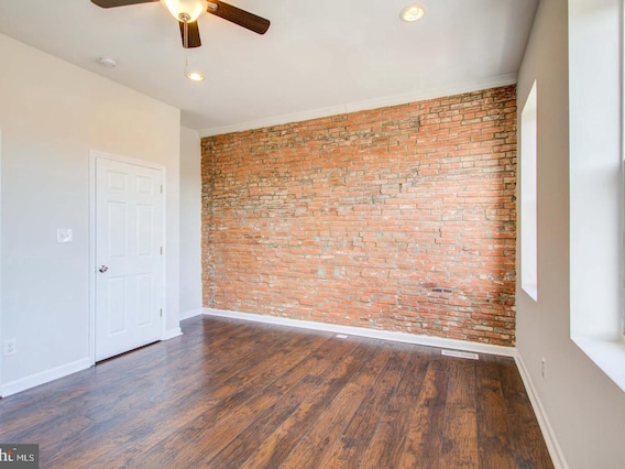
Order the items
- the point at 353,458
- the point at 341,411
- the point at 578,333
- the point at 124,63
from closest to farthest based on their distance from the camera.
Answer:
1. the point at 578,333
2. the point at 353,458
3. the point at 341,411
4. the point at 124,63

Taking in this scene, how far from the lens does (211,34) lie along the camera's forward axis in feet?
8.50

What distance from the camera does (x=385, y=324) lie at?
12.8 feet

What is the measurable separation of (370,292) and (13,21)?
4.09 metres

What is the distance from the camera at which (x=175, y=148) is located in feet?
13.4

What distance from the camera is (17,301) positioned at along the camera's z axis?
2661 mm

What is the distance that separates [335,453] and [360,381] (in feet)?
3.19

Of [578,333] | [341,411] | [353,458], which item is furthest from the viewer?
[341,411]

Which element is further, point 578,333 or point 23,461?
point 23,461

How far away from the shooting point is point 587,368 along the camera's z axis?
4.55 ft

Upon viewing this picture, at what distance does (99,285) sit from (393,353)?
124 inches

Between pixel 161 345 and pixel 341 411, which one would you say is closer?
pixel 341 411

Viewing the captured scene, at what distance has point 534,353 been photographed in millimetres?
2455

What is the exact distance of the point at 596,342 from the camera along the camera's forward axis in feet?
4.79

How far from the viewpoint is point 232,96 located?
3.82 meters

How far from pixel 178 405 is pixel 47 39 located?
3133mm

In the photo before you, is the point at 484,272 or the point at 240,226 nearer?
the point at 484,272

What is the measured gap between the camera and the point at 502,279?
336 centimetres

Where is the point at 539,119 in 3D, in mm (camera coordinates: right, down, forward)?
(1574, -797, 2202)

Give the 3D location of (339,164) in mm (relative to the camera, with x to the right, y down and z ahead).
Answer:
(350, -908, 4150)

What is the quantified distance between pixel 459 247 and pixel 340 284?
1.51m

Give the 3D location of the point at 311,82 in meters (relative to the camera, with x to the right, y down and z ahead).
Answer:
(-0.01, -1.64, 3.44)

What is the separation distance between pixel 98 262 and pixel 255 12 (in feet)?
9.04
